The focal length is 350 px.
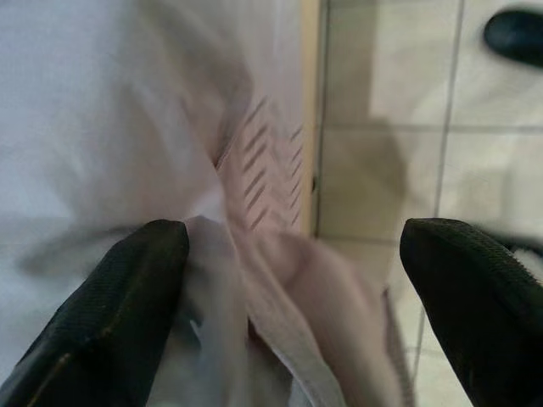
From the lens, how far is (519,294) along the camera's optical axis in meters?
0.061

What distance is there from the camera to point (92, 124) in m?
0.084

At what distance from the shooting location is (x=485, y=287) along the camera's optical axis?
0.214 feet

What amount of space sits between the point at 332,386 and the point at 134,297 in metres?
0.056

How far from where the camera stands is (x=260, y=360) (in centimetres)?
9.0

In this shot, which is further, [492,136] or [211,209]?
[492,136]

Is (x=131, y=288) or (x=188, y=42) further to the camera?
(x=188, y=42)

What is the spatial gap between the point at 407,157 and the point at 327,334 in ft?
1.602

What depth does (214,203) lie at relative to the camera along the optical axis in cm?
10.8

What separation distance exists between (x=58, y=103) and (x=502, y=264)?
0.104m

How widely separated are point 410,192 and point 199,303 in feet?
1.732

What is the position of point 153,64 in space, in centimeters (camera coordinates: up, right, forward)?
(3.8, -3.3, 9.3)

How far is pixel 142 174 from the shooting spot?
3.67 inches

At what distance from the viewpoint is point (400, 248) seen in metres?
0.104

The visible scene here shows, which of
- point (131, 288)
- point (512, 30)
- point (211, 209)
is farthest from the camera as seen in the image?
point (512, 30)

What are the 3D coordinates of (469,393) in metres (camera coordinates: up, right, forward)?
(-0.040, 0.041, 0.072)

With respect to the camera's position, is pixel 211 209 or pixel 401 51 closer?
pixel 211 209

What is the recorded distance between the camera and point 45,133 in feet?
0.266

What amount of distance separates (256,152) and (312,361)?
0.108 meters

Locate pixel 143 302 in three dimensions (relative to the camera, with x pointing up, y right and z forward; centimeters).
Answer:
(-2.0, -2.6, 6.9)

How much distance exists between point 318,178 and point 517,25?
1.157 feet

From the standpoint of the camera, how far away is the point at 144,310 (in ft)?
0.229

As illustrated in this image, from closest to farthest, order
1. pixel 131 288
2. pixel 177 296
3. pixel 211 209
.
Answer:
pixel 131 288 → pixel 177 296 → pixel 211 209
